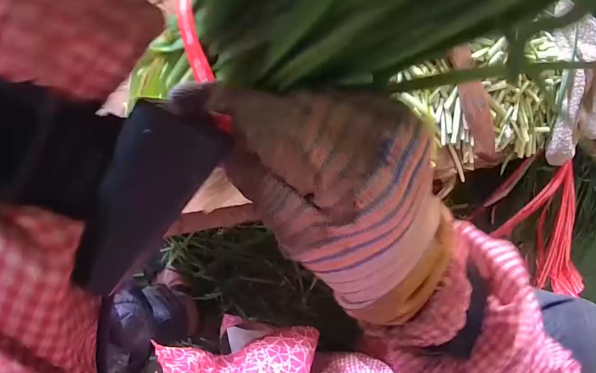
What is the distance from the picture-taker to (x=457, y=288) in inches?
6.54

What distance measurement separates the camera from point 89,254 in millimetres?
112

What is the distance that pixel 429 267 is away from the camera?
0.506 feet

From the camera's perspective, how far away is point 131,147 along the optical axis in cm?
11.0

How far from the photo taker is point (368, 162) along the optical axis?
11.9 centimetres

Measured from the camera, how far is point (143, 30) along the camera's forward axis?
0.332 ft

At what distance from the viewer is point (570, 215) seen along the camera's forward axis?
49.1cm

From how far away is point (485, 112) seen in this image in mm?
360
